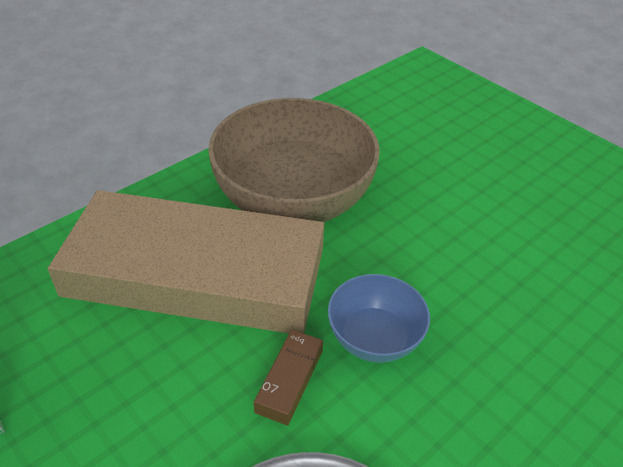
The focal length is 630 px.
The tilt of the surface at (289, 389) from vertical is 90°.
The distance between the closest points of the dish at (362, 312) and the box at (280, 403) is 0.8 cm.
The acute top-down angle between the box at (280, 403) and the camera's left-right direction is 68°.
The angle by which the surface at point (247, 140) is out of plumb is 28°.
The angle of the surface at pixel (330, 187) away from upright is 90°.
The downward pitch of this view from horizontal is 45°.
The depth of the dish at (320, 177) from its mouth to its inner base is 3.7 cm.
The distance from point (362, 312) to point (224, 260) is 10.7 cm.
